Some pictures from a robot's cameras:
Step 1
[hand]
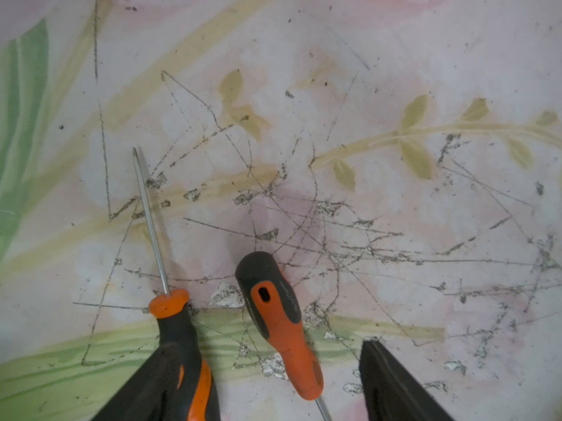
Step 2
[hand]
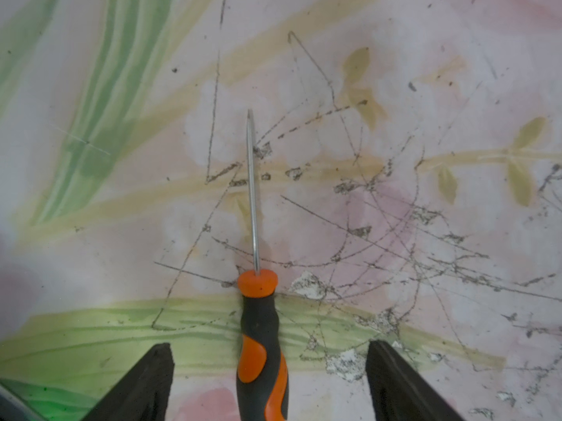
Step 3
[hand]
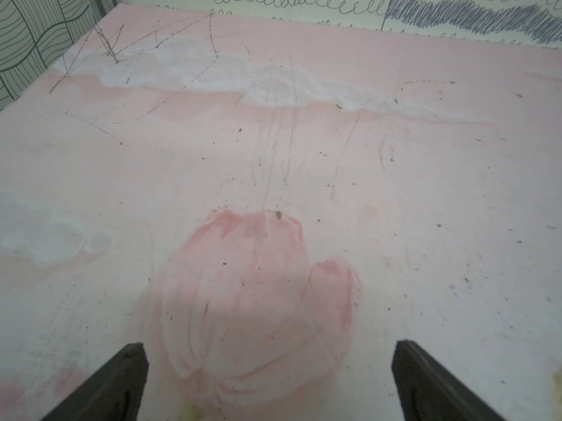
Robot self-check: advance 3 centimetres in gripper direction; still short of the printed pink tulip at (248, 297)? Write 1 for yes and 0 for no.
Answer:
1
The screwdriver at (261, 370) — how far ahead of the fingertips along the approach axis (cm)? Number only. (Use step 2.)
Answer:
1.5
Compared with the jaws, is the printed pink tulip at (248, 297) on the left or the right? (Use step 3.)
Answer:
left
